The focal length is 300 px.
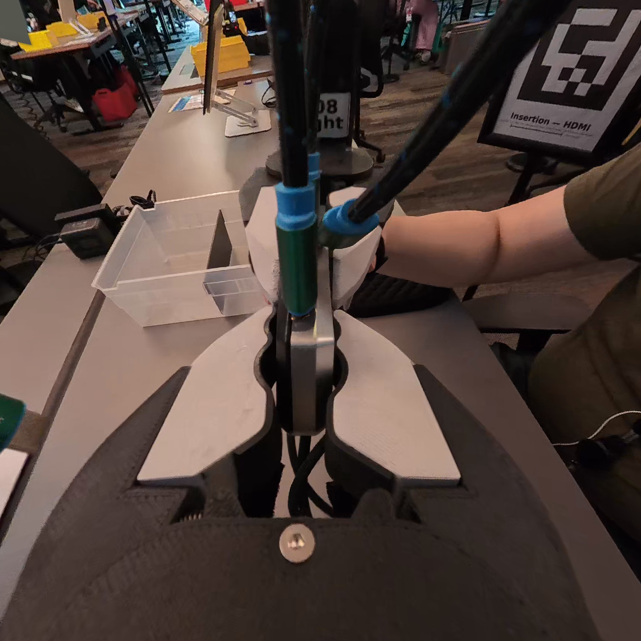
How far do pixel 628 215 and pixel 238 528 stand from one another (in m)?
0.425

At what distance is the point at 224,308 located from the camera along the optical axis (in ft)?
1.495

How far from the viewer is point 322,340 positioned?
0.288 feet

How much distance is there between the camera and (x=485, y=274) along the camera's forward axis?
0.417 m

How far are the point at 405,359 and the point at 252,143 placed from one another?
1.123 metres

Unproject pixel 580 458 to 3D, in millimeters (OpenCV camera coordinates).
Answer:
(301, 162, 361)

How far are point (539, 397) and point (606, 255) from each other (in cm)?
20.3

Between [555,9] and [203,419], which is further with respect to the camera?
[203,419]

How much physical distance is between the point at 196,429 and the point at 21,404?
0.749 feet

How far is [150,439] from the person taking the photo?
0.068m

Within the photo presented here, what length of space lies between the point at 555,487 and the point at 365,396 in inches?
13.03

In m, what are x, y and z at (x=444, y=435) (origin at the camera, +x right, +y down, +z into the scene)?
(0.029, 0.028, 0.073)

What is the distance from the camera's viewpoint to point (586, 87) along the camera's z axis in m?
0.607

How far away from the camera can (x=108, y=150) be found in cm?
306.3

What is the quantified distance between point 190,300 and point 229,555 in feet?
1.410

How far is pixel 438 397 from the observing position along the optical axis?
83mm

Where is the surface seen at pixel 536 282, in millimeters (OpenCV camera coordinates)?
(991, -171, 1457)

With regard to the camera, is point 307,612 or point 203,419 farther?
point 203,419

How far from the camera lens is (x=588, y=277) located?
1.447m

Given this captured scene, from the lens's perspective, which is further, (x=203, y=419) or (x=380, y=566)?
(x=203, y=419)

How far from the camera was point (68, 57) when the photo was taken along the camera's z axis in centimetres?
322.4
